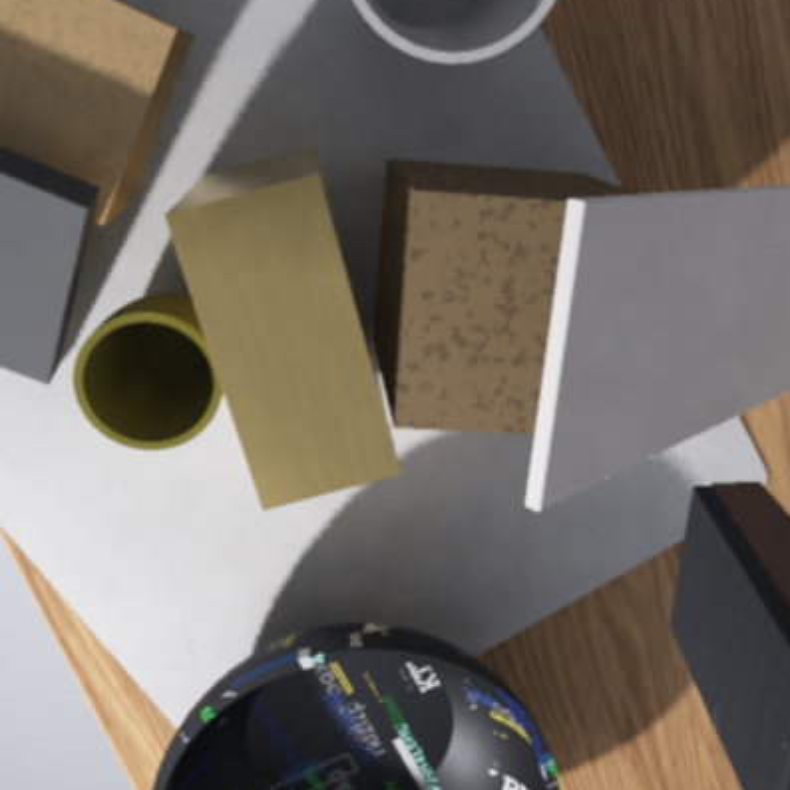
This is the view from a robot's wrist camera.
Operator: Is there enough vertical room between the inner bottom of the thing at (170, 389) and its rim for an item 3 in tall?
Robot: nope
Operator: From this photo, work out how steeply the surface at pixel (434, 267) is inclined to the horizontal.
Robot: 0°
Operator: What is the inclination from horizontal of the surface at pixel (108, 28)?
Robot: 0°
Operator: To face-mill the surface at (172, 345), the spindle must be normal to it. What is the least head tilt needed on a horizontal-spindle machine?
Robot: 90°
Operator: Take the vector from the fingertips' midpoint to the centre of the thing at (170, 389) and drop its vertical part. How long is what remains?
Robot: 3 in
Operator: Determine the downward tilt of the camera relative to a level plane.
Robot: 68°
